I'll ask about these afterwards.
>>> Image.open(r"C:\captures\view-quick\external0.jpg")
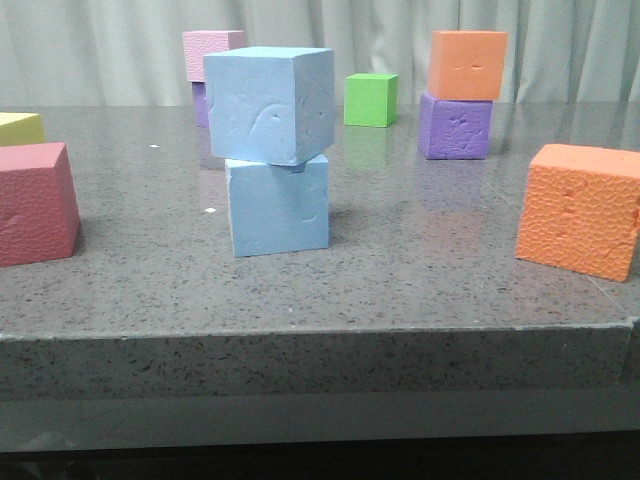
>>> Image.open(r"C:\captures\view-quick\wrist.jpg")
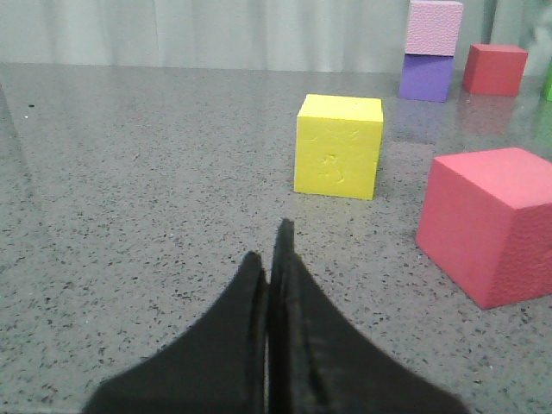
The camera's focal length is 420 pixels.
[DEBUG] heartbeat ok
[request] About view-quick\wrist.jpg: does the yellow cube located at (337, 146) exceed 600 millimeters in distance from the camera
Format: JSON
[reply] {"estimate": false}
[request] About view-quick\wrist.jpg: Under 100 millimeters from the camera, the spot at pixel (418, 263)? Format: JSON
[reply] {"estimate": false}
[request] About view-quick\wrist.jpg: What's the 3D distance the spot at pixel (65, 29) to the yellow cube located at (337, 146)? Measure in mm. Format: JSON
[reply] {"estimate_mm": 620}
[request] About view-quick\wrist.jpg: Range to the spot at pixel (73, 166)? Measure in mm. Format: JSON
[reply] {"estimate_mm": 361}
